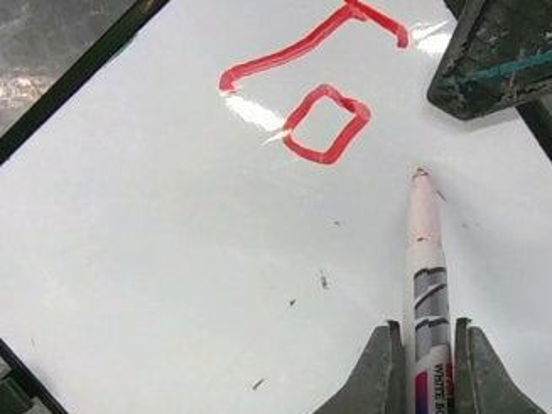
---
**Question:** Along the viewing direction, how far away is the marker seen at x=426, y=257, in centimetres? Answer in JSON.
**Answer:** {"estimate_cm": 15.9}

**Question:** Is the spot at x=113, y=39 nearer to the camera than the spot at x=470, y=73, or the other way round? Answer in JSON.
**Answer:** {"estimate": "spot at x=470, y=73"}

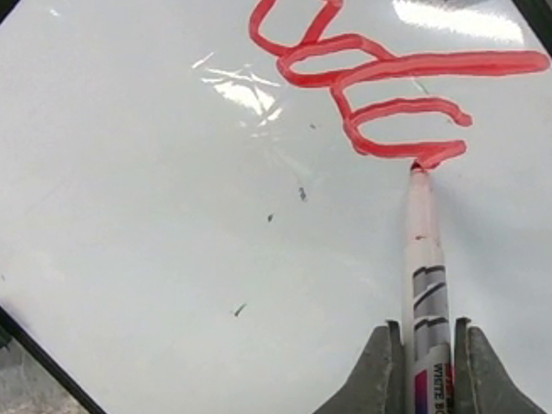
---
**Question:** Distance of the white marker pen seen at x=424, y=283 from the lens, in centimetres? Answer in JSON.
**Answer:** {"estimate_cm": 15.1}

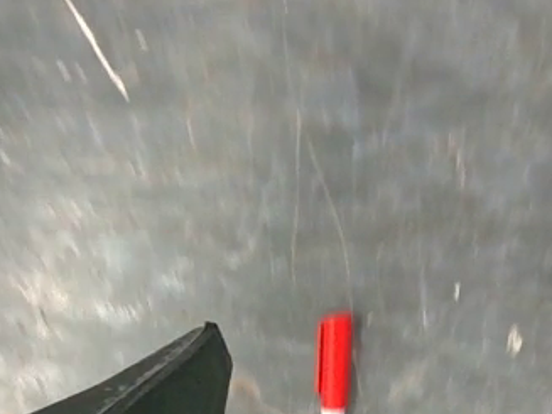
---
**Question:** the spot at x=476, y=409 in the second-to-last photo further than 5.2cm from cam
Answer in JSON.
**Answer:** {"estimate": true}

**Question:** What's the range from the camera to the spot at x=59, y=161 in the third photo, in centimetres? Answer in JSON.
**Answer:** {"estimate_cm": 34.2}

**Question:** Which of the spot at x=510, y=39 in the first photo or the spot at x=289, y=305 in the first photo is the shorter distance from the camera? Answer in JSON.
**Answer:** {"estimate": "spot at x=510, y=39 in the first photo"}

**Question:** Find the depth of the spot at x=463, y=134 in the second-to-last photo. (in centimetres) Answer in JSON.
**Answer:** {"estimate_cm": 17.9}

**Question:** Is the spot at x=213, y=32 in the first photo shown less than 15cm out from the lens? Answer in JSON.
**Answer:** {"estimate": false}

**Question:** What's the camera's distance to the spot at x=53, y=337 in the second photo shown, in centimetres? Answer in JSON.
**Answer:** {"estimate_cm": 28.0}

